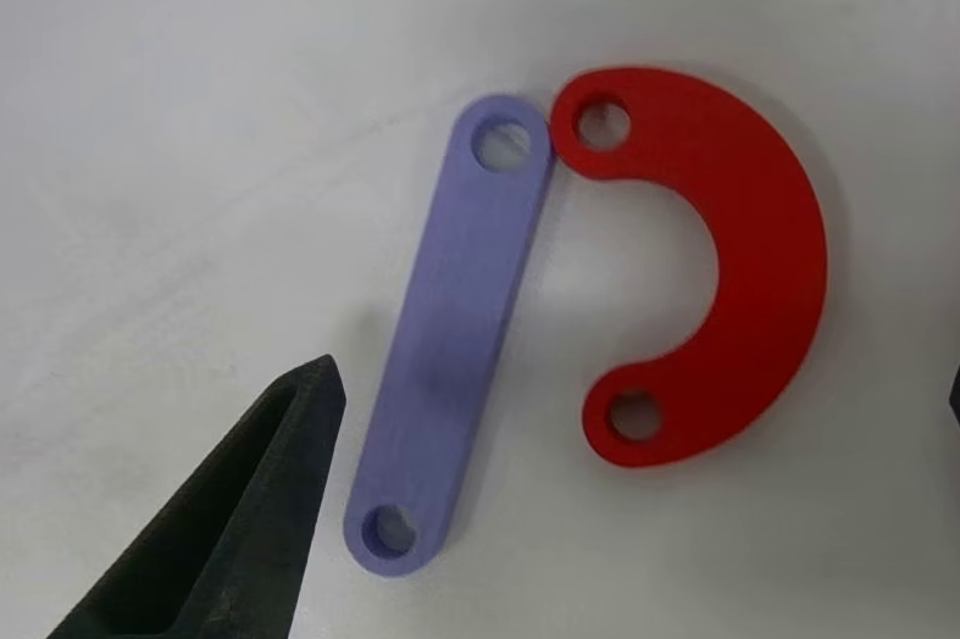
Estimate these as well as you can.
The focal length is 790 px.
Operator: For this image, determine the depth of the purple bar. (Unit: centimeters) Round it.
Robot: 14 centimeters.
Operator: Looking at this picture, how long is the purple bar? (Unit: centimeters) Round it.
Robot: 9 centimeters.
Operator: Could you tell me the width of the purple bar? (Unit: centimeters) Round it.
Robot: 2 centimeters.
